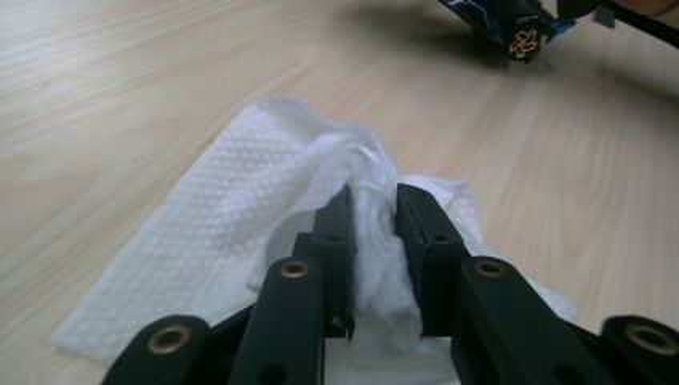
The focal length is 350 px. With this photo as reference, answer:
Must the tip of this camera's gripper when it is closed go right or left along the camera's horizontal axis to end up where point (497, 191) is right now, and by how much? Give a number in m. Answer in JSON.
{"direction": "right", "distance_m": 0.065}

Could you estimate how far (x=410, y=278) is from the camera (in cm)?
7.9

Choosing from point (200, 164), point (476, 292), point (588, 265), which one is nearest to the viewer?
point (476, 292)

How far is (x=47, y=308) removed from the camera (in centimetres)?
9.6

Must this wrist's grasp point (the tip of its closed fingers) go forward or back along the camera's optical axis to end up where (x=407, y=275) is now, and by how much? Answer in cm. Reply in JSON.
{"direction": "back", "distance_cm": 3.3}

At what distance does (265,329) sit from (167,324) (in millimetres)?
17

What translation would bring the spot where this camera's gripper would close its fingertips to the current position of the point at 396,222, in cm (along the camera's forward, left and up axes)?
(-1.8, -0.6, -0.1)

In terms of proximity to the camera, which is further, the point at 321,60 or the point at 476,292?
the point at 321,60

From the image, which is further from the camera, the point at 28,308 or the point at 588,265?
the point at 588,265

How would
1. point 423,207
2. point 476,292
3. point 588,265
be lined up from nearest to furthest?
point 476,292 → point 423,207 → point 588,265

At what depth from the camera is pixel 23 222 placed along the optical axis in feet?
0.354

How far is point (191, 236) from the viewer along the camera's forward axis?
102 millimetres

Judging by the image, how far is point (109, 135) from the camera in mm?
134

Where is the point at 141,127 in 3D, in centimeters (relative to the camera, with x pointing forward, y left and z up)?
(13.9, 8.0, 2.6)

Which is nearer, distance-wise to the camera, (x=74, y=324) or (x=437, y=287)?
(x=437, y=287)

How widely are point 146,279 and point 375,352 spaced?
74 mm

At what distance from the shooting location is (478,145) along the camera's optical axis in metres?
0.181

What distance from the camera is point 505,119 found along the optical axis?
0.200m

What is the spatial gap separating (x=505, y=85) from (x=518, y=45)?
25mm

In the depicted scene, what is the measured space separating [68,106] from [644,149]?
0.310m

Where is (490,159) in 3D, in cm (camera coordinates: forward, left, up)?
(17.6, -7.7, 1.7)

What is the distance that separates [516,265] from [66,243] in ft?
0.529

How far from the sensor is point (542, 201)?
0.545ft

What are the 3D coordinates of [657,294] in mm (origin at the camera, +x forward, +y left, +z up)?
(149, -137, -44)

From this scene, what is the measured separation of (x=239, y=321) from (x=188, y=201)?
63 mm

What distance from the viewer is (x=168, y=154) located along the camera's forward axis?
13.5 cm

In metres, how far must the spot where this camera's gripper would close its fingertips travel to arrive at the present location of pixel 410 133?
0.075
